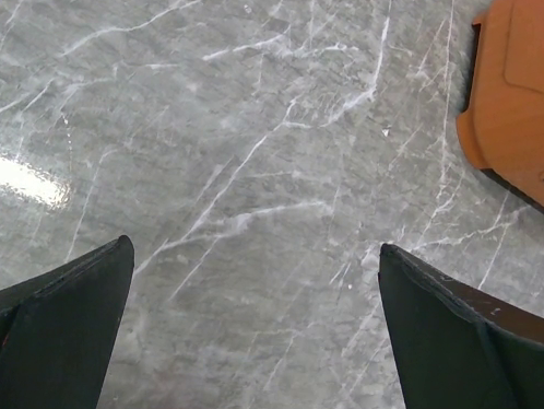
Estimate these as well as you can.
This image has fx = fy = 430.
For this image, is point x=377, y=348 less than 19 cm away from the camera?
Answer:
no
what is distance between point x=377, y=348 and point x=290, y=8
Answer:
31.9 cm
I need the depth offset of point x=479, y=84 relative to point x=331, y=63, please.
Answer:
6.6 cm
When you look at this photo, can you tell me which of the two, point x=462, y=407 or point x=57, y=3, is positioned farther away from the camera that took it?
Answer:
point x=57, y=3
